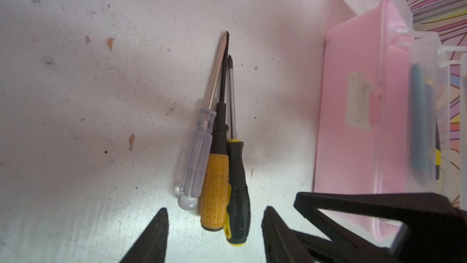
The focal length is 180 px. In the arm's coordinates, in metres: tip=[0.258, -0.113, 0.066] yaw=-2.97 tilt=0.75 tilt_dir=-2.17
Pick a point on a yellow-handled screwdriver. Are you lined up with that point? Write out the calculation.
Yellow-handled screwdriver: at (215, 185)
Going straight down, the gripper lands at: (177, 192)
Gap right in the picture ≈ 0.027 m
Gap up in the picture ≈ 0.002 m
Picture right, in the arm's axes = (cos(yaw), sin(yaw)) = (cos(-2.97), sin(-2.97)) = (-0.985, -0.171)
Picture up, in the arm's axes = (-sin(yaw), cos(yaw)) = (0.171, -0.985)
Move = gap right · picture right + gap up · picture up = 0.027 · (-0.985, -0.171) + 0.002 · (0.171, -0.985) = (-0.026, -0.007) m
Target = tip + move = (0.258, -0.113) + (-0.026, -0.007) = (0.232, -0.120) m
Length of the move = √((-0.026)² + (-0.007)²) = 0.027 m
Lined up (within 0.02 m)? 0.027 ≥ 0.02, so no
